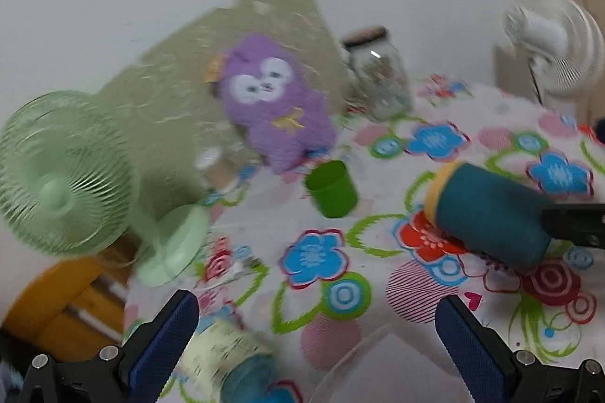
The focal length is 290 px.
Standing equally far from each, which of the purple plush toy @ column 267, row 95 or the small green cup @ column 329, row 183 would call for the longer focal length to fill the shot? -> the small green cup
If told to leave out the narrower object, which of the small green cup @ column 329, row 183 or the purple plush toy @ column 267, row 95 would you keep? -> the purple plush toy
